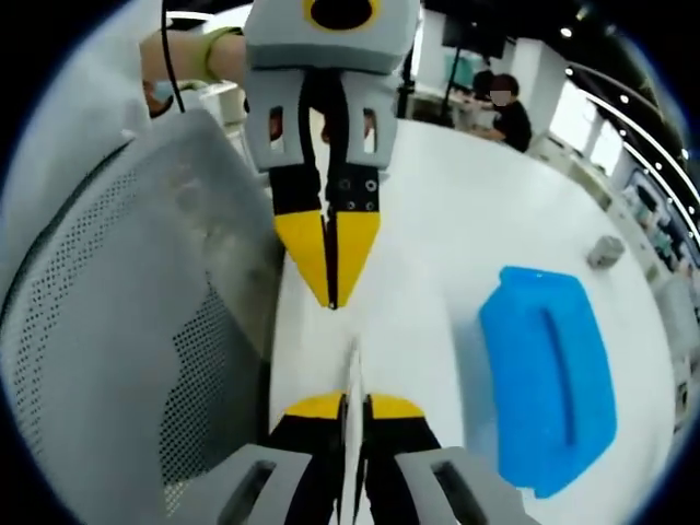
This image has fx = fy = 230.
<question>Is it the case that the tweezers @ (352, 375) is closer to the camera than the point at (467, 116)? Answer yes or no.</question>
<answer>yes</answer>
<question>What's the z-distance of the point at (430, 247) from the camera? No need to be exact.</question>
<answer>Its depth is about 23 centimeters.</answer>
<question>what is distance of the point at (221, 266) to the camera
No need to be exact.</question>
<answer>Roughly 16 centimeters from the viewpoint.</answer>
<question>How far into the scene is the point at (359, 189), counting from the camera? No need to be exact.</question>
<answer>It's 10 centimeters away.</answer>
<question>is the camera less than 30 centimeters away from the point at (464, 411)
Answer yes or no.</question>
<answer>yes</answer>
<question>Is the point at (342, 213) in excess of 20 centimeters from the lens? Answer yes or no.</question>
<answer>no</answer>
